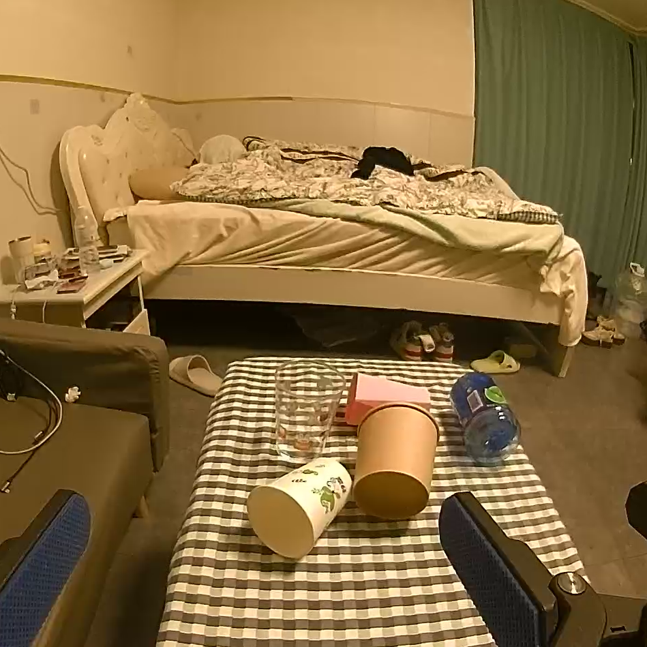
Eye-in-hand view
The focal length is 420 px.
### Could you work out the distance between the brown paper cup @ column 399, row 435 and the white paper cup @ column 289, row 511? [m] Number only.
0.129

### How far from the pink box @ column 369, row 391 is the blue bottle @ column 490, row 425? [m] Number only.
0.149

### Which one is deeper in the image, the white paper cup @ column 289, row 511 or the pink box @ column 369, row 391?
pink box

